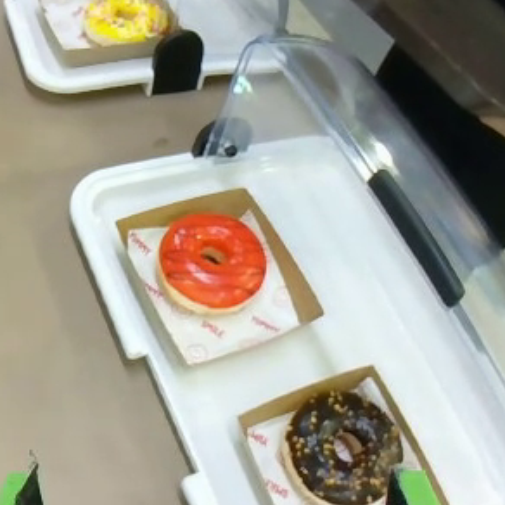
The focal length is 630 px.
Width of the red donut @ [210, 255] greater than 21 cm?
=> No
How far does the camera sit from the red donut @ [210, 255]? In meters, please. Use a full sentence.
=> The z-distance from the camera to the red donut @ [210, 255] is 0.510 m.
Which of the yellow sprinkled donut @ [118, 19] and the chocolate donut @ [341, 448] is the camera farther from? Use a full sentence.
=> Measured from the camera, the farther of the yellow sprinkled donut @ [118, 19] and the chocolate donut @ [341, 448] is the yellow sprinkled donut.
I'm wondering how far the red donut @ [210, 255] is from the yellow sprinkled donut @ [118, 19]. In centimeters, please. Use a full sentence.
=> The direct distance between the yellow sprinkled donut @ [118, 19] and the red donut @ [210, 255] works out to 33.1 cm.
